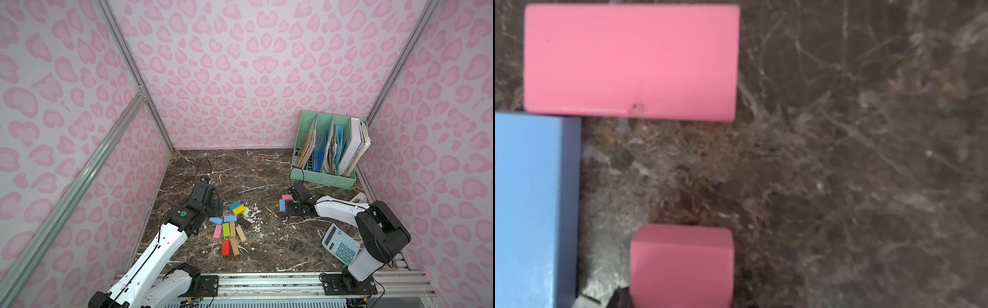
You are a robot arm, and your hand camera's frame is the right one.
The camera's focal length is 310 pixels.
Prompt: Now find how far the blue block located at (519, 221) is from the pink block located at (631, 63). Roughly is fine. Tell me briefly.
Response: About 5 centimeters apart.

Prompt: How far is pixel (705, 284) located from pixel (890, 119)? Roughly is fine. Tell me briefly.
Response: About 7 centimeters, straight-line.

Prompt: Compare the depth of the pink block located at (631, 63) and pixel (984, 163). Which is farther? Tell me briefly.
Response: Pixel (984, 163) lies farther out.

